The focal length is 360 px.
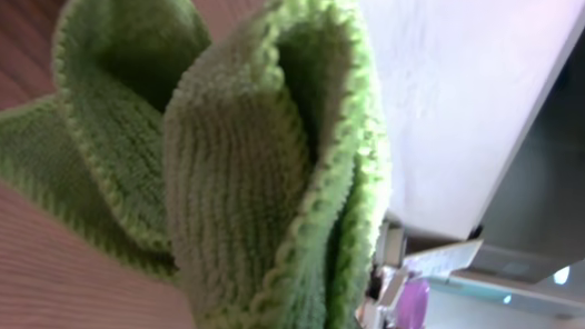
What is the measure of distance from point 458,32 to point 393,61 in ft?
0.397

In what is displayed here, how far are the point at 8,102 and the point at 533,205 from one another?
134.4cm

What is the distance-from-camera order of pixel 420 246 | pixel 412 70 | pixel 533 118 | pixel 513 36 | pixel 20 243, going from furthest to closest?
pixel 420 246 → pixel 533 118 → pixel 412 70 → pixel 513 36 → pixel 20 243

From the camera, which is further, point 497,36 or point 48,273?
point 497,36

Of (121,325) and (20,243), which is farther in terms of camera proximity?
(121,325)

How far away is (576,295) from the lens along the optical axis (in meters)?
2.451

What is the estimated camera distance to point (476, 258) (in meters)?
1.867

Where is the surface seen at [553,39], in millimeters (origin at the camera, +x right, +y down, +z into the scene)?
(388, -186, 530)

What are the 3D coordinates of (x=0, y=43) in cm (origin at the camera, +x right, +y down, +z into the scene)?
(-14.1, -5.8, 17.8)

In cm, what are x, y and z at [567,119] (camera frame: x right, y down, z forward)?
(58.1, -9.5, 74.4)

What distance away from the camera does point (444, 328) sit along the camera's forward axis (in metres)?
2.699

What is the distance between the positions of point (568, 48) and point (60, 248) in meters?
0.698

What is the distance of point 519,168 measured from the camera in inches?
37.74

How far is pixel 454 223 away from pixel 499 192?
31.7cm

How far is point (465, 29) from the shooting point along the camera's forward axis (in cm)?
54.5

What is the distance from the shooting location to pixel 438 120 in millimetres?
782

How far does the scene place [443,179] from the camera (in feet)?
3.456

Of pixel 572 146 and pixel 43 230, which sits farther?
pixel 572 146

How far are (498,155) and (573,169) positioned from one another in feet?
0.776

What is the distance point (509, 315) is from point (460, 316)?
37.2cm

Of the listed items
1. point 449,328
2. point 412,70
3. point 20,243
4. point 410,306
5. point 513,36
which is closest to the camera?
point 20,243

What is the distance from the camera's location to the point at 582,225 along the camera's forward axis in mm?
1196

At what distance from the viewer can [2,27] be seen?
0.582ft
